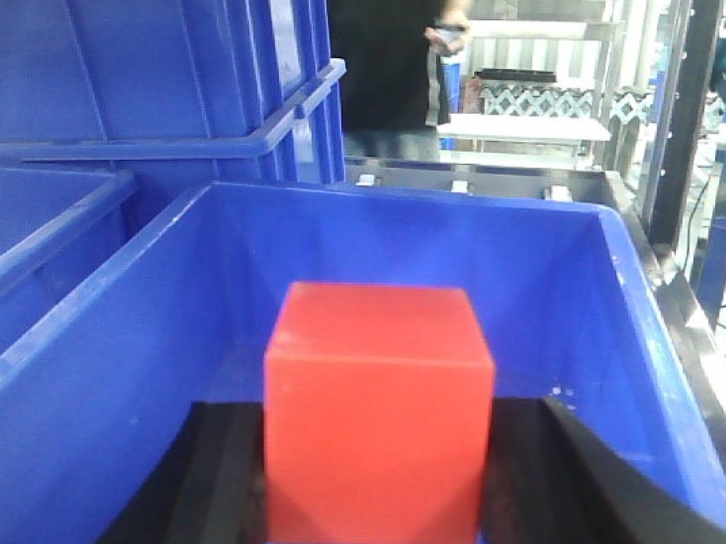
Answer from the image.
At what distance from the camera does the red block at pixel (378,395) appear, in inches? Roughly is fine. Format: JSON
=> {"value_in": 4}
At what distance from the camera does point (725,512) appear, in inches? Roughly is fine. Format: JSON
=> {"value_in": 11}
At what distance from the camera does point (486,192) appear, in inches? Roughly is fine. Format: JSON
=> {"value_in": 40}
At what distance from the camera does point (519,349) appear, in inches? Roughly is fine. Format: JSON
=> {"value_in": 24}
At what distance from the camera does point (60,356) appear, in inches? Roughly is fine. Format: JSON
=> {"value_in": 15}
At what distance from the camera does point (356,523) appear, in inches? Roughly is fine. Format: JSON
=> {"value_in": 5}
